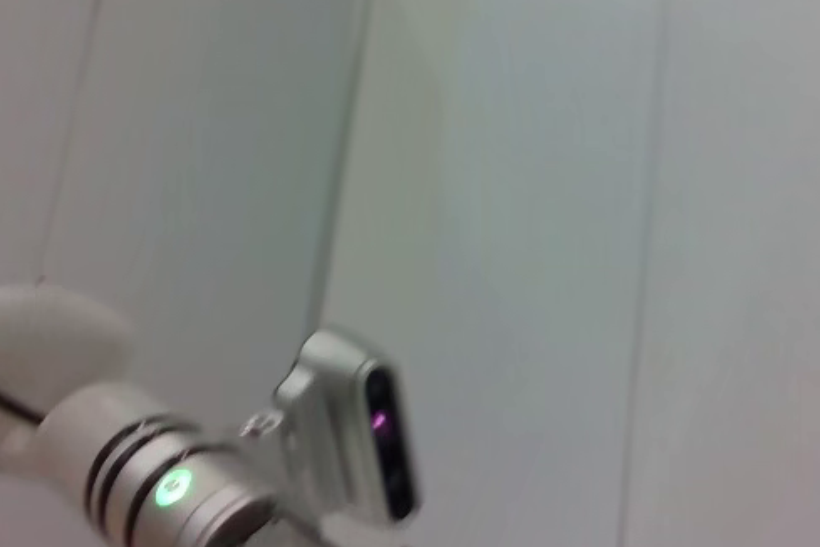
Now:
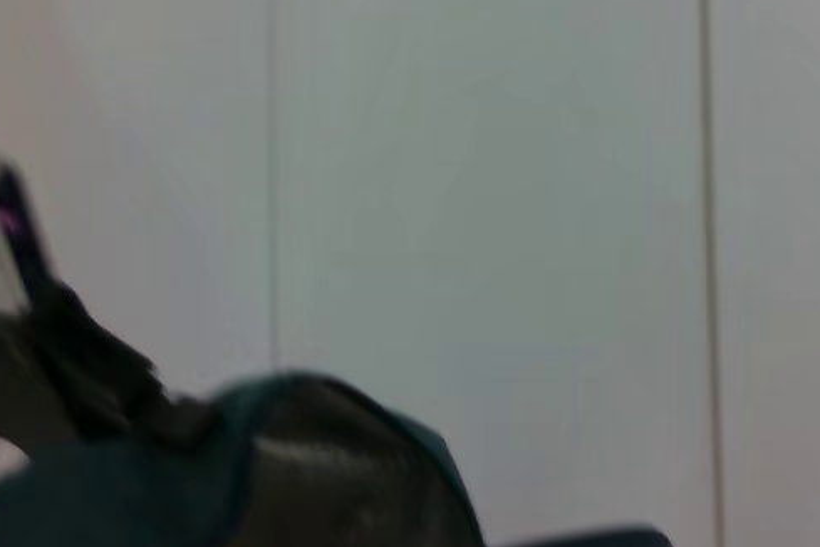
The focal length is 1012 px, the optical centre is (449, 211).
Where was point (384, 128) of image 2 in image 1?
[779, 375]
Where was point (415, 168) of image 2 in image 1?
[814, 433]
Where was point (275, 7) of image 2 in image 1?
[665, 215]
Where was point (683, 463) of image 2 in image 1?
out of view
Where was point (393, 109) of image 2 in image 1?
[792, 356]
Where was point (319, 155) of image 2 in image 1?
[695, 386]
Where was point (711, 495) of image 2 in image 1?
out of view
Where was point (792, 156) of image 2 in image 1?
out of view
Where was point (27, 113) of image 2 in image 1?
[407, 276]
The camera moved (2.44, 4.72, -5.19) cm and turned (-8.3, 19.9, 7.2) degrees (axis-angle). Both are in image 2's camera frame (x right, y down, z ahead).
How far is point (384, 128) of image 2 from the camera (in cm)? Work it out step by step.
In image 1: (779, 375)
Lens distortion: small
Corrected for the turn = (779, 375) rotated by (8.3, -19.9, -7.2) degrees = (423, 203)
Shift in y = 203 - 128 = 75 px
Pixels from centre = 203 - 211 = -8 px
Depth = (focal length * move down - pixels from centre * move ahead) / shift = (1012 * 4.72 - (-8) * (-5.19)) / 75 = (4776.64 - 41.52) / 75 = 4735.12 / 75 = 63.1 cm
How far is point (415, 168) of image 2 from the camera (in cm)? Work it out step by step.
In image 1: (814, 433)
Lens distortion: small
Corrected for the turn = (814, 433) rotated by (8.3, -19.9, -7.2) degrees = (459, 251)
Shift in y = 251 - 168 = 83 px
Pixels from centre = 251 - 211 = 40 px
Depth = (focal length * move down - pixels from centre * move ahead) / shift = (1012 * 4.72 - 40 * (-5.19)) / 83 = (4776.64 - (-207.6)) / 83 = 4984.24 / 83 = 60.1 cm
